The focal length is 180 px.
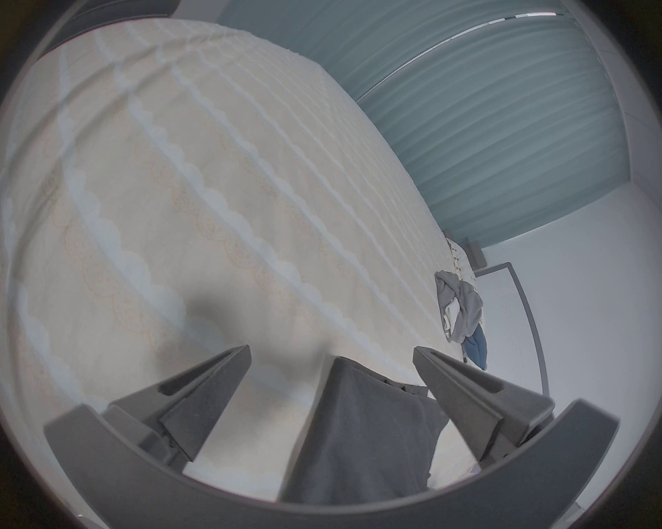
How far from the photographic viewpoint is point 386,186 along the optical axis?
0.465 meters

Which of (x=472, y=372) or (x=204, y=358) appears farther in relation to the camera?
(x=204, y=358)

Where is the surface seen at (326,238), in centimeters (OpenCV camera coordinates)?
(-0.4, -3.0, 20.1)

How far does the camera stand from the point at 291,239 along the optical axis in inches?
6.50

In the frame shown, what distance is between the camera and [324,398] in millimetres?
126

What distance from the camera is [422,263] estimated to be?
46.6 centimetres

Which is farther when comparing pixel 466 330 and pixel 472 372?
pixel 466 330

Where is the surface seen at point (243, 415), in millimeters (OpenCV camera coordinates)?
(-56, 97, 87)

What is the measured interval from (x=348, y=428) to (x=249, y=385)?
9.2 cm

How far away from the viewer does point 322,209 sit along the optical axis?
0.215m

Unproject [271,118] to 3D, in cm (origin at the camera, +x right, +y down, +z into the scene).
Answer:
(-8.2, -20.6, 20.1)

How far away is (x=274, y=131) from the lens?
19.7 cm

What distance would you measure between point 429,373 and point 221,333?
0.397 ft

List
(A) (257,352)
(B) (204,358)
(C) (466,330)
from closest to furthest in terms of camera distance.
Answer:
(B) (204,358) → (A) (257,352) → (C) (466,330)

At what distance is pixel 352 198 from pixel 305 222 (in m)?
0.130

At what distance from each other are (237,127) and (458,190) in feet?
5.205

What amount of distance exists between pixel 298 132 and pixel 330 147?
0.078m

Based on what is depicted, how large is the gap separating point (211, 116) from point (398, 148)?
4.500 feet

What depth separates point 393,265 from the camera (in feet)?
1.020

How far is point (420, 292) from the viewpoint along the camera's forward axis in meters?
0.379

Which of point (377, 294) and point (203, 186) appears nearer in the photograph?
point (203, 186)

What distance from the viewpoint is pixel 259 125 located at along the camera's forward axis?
179 millimetres

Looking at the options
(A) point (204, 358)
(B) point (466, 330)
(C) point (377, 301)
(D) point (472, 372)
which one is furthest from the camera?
(B) point (466, 330)
